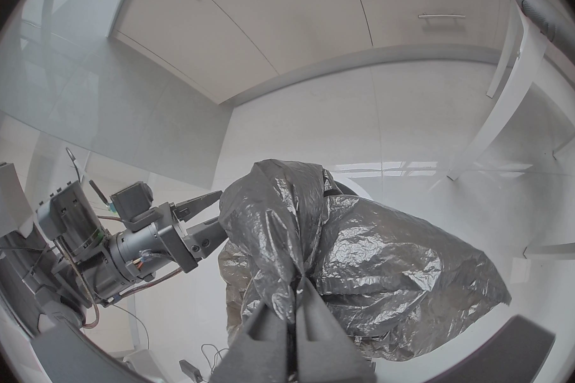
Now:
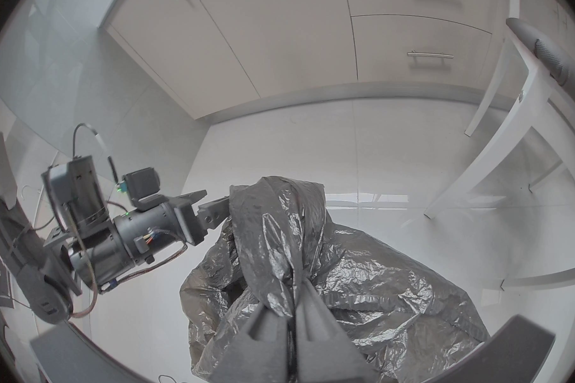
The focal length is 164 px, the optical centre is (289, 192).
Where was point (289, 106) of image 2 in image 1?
[308, 80]
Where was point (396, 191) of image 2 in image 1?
[419, 155]
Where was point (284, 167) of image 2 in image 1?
[309, 138]
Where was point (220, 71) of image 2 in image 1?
[236, 56]
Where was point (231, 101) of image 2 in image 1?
[251, 82]
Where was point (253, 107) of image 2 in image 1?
[273, 85]
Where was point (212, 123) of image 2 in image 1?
[235, 105]
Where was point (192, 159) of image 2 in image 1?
[221, 141]
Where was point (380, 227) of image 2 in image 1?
[404, 190]
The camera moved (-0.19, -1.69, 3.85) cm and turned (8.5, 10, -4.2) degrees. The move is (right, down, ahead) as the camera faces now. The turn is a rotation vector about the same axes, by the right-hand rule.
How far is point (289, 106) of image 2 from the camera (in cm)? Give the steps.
Same point in image 1: (308, 80)
Lens distortion: too large to triangulate
Depth ≈ 69.7 cm
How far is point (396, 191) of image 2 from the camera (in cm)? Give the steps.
Same point in image 1: (419, 155)
Lens distortion: too large to triangulate
Depth ≈ 41.0 cm
